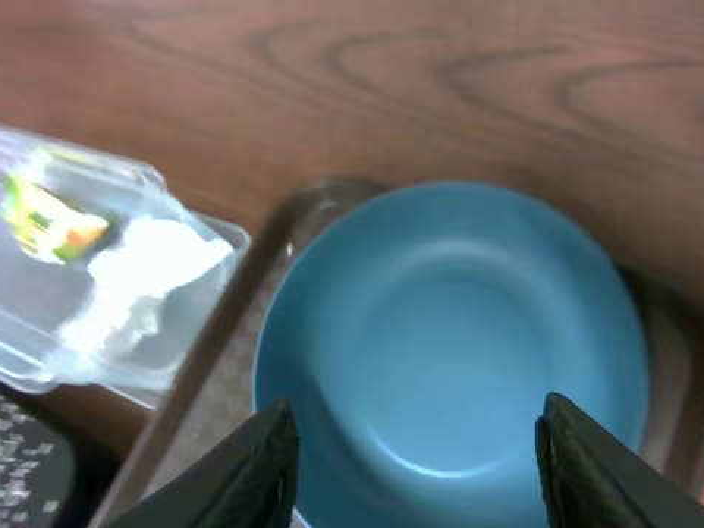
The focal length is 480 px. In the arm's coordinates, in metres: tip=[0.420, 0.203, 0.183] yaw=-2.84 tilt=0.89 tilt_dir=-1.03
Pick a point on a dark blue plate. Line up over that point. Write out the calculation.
Dark blue plate: pixel (453, 310)
Going straight down, the gripper lands at: (502, 463)
Offset right in the picture ≈ -0.024 m
Offset up in the picture ≈ 0.088 m
Picture right, in the arm's axes = (cos(yaw), sin(yaw)) = (cos(-2.84), sin(-2.84)) = (-0.955, -0.297)
Picture up, in the arm's axes = (-sin(yaw), cos(yaw)) = (0.297, -0.955)
Move = offset right · picture right + offset up · picture up = -0.024 · (-0.955, -0.297) + 0.088 · (0.297, -0.955) = (0.049, -0.077) m
Target = tip + move = (0.420, 0.203) + (0.049, -0.077) = (0.469, 0.126) m
Distance to move = √(0.049² + (-0.077)²) = 0.091 m
Lined up before the move (within 0.02 m)? 0.091 ≥ 0.02, so no
